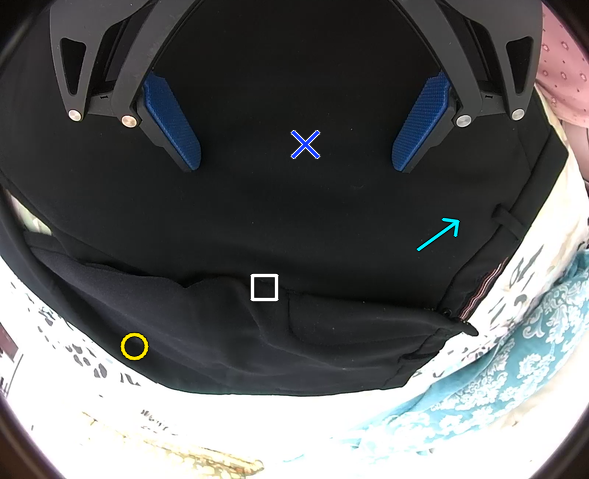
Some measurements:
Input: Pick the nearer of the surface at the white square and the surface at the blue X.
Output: The surface at the blue X.
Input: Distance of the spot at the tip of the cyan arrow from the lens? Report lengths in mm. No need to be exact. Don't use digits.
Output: One hundred fourteen millimetres.
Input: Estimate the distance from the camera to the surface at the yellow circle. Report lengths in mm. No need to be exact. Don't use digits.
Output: One hundred fifty-three millimetres.
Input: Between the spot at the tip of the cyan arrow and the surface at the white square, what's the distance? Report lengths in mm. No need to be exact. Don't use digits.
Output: One hundred twenty-four millimetres.
